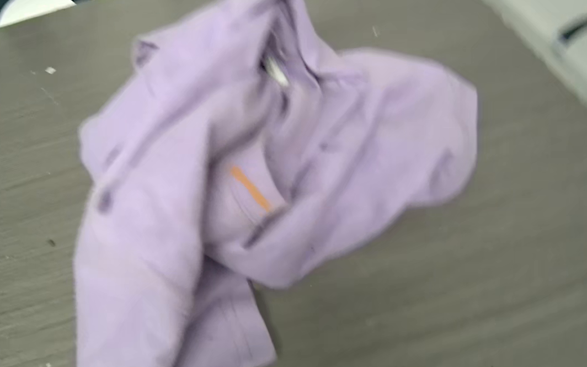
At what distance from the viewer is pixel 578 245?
21.6cm

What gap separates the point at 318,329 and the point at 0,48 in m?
0.43

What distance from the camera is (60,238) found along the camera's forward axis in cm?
24.4

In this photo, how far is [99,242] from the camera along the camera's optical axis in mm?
160

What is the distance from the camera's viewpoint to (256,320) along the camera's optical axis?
7.95 inches

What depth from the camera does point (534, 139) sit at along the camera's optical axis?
0.26 m

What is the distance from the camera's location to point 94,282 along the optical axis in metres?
0.17

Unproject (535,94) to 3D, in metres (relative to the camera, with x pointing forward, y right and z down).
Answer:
(0.275, 0.166, -0.058)

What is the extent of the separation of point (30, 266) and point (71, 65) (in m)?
0.20

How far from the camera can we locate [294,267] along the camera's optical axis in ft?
0.69

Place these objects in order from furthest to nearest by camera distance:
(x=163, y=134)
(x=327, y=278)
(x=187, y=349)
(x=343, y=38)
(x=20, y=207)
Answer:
(x=343, y=38), (x=20, y=207), (x=327, y=278), (x=187, y=349), (x=163, y=134)

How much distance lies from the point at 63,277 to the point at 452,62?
31.5 cm

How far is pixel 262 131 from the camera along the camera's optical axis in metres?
0.20

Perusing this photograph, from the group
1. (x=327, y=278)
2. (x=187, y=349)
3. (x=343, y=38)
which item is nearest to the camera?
(x=187, y=349)

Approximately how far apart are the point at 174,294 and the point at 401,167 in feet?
0.46

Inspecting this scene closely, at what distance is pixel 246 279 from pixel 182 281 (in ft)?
0.19

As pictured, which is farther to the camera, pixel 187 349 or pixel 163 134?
pixel 187 349

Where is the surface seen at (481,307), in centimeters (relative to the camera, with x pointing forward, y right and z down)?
(20.1, 9.6, 6.1)

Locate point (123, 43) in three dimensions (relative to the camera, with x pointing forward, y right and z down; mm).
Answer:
(357, -172, -130)

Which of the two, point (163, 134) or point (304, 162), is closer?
point (163, 134)

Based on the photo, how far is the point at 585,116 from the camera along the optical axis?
26.1cm

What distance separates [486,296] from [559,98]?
0.15 meters
